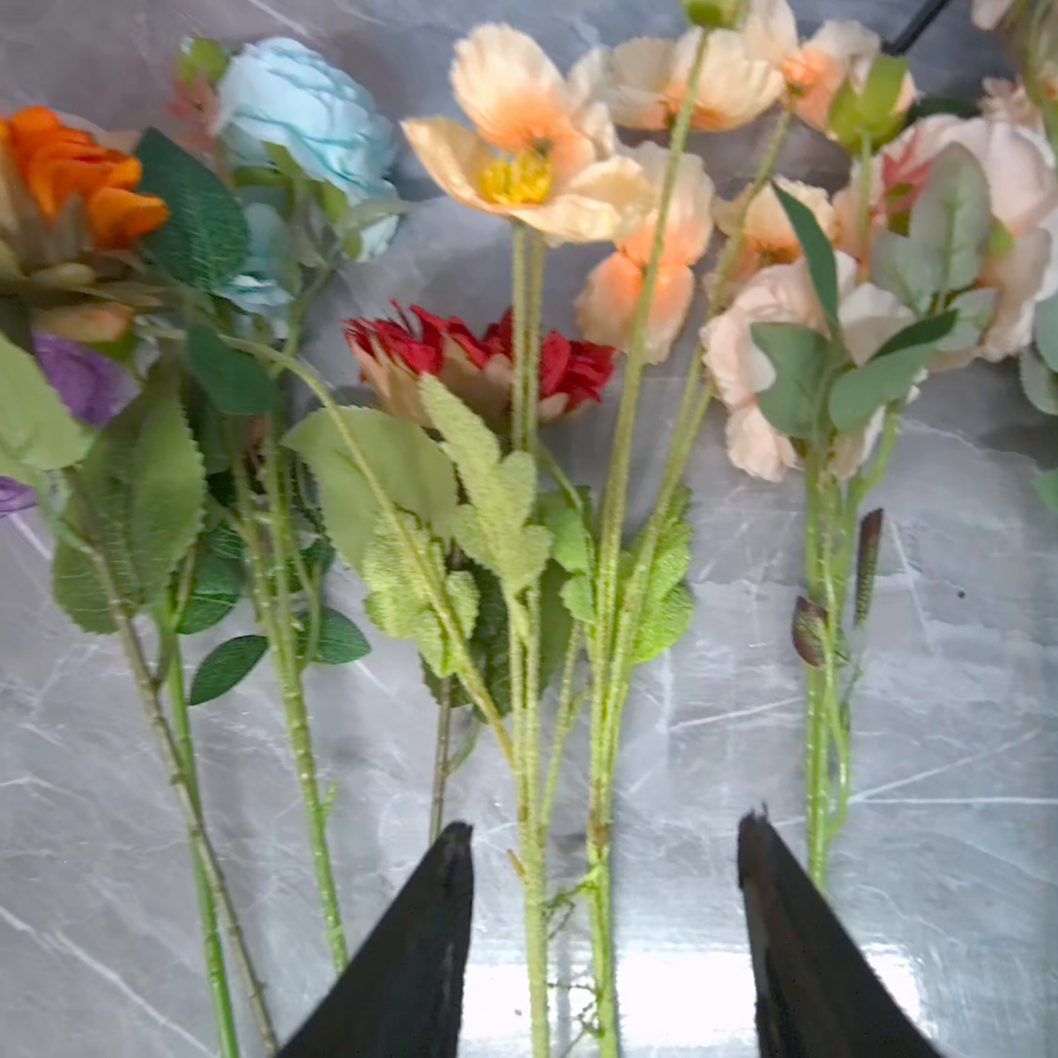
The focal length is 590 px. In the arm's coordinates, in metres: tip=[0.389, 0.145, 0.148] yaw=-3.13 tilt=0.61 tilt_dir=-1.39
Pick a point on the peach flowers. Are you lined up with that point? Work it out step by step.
Peach flowers: at (527, 157)
Where the gripper would land if it went straight down: (654, 710)
Error right in the image ≈ -0.033 m
Error up in the image ≈ 0.159 m
Image right, in the arm's axes = (cos(yaw), sin(yaw)) = (cos(-3.13), sin(-3.13)) = (-1.000, -0.012)
Image up, in the arm's axes = (-sin(yaw), cos(yaw)) = (0.012, -1.000)
Move = error right × image right + error up × image up = -0.033 × (-1.000, -0.012) + 0.159 × (0.012, -1.000) = (0.035, -0.159) m
New position = tip + move = (0.389, 0.145) + (0.035, -0.159) = (0.424, -0.014) m
Length of the move = √(0.035² + (-0.159)²) = 0.163 m
Lined up (within 0.02 m)? 0.163 ≥ 0.02, so no
